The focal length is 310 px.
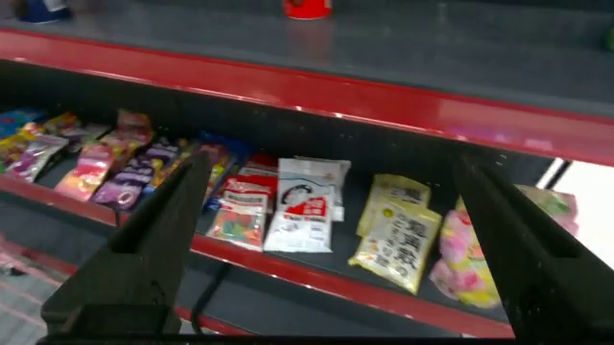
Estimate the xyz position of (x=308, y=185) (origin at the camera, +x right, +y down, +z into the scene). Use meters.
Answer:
(0.003, 0.026, 0.696)

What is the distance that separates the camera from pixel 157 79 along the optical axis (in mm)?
357

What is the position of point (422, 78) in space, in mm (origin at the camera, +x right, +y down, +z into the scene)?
(109, -90, 298)

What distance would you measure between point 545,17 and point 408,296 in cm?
48.3

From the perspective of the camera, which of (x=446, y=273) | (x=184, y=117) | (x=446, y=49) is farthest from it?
(x=184, y=117)

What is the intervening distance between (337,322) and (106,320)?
94.4 cm

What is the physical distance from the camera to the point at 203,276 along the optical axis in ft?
3.340

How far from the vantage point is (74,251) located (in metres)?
1.114

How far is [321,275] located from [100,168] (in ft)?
1.991

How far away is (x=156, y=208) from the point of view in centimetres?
9.2

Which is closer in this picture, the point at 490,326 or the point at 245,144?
the point at 490,326

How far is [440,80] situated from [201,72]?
242mm

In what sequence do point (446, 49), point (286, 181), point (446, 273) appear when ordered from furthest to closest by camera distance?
point (286, 181) > point (446, 273) > point (446, 49)

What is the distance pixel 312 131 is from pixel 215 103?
0.258m

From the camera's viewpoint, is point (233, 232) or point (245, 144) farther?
point (245, 144)

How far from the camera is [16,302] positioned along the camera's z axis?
1.057 m

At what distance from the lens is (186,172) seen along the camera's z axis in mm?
108

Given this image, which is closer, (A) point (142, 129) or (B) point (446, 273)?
(B) point (446, 273)

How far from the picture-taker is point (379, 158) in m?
0.742

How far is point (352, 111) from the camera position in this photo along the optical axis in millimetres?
306

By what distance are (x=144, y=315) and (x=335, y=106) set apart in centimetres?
26.8

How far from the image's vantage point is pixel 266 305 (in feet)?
3.119

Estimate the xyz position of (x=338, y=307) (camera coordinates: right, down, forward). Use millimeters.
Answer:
(92, 395, 935)
